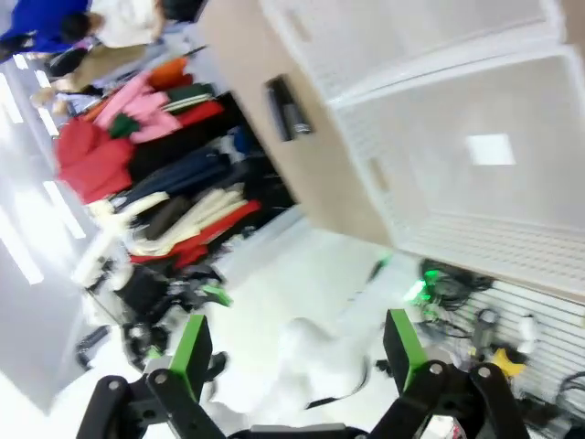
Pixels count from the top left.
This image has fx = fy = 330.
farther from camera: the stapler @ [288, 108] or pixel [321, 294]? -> Pixel [321, 294]
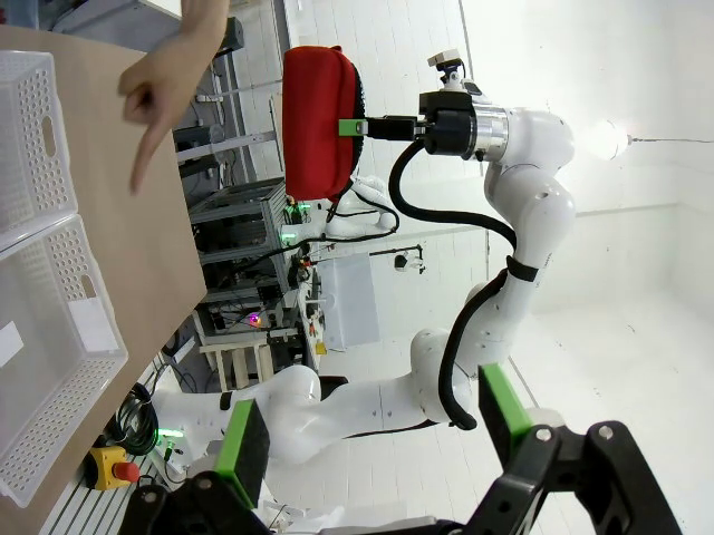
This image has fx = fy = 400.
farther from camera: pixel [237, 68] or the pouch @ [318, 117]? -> Pixel [237, 68]
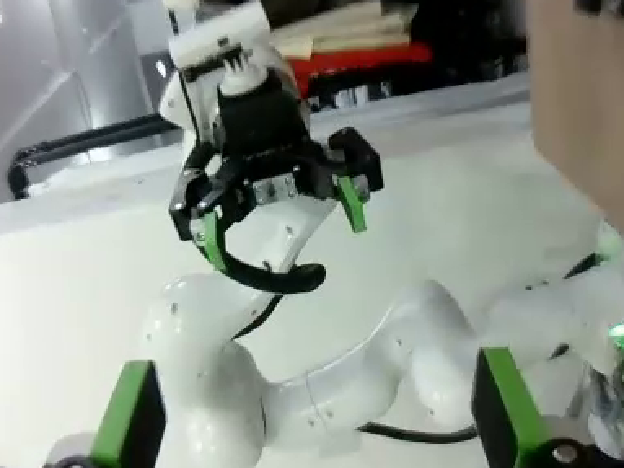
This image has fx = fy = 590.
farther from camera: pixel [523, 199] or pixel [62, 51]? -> Pixel [62, 51]
